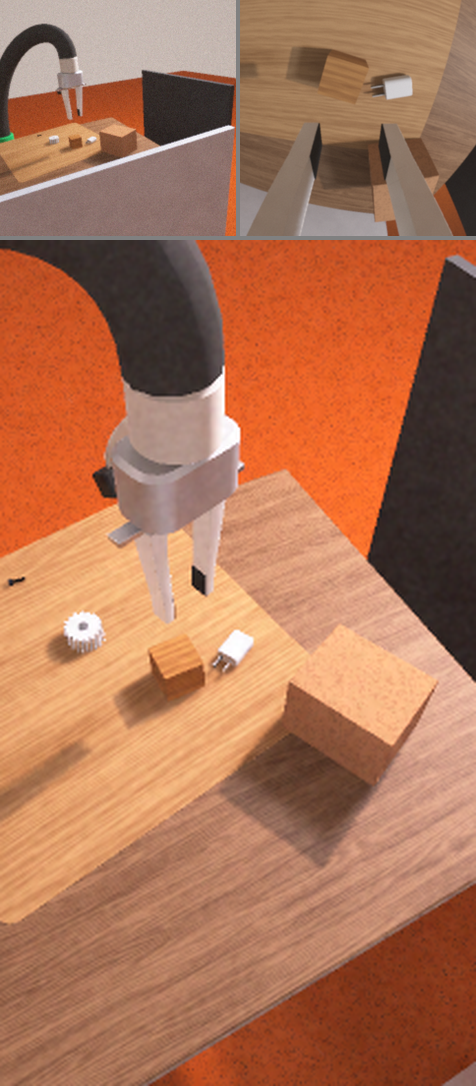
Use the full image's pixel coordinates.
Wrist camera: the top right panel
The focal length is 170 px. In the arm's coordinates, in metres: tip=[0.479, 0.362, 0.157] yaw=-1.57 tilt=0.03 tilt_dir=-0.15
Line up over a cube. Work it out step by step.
Cube: at (343, 76)
Spot straight below the gripper: (350, 87)
Offset right in the picture: about -0.008 m
Offset up in the picture: about 0.012 m
Picture right, in the arm's axes = (cos(yaw), sin(yaw)) = (cos(-1.57), sin(-1.57)) = (0.001, -1.000)
Picture up, in the arm's axes = (-sin(yaw), cos(yaw)) = (1.000, 0.001)
Move = offset right * picture right + offset up * picture up = -0.008 * (0.001, -1.000) + 0.012 * (1.000, 0.001) = (0.012, 0.008) m
Goal = tip + move = (0.479, 0.362) + (0.012, 0.008) = (0.491, 0.370) m
Length of the move = sqrt(0.012^2 + 0.008^2) = 0.014 m
Lined up already (within 0.02 m)? 0.014 < 0.02, so yes
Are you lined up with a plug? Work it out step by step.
Plug: at (395, 87)
Spot straight below the gripper: (350, 87)
Offset right in the picture: about 0.057 m
Offset up in the picture: about -0.008 m
Picture right, in the arm's axes = (cos(yaw), sin(yaw)) = (cos(-1.57), sin(-1.57)) = (0.001, -1.000)
Picture up, in the arm's axes = (-sin(yaw), cos(yaw)) = (1.000, 0.001)
Move = offset right * picture right + offset up * picture up = 0.057 * (0.001, -1.000) + (-0.008) * (1.000, 0.001) = (-0.008, -0.057) m
Goal = tip + move = (0.479, 0.362) + (-0.008, -0.057) = (0.471, 0.305) m
Length of the move = sqrt((-0.008)^2 + (-0.057)^2) = 0.058 m
Lined up (within 0.02 m)? 0.058 >= 0.02, so no
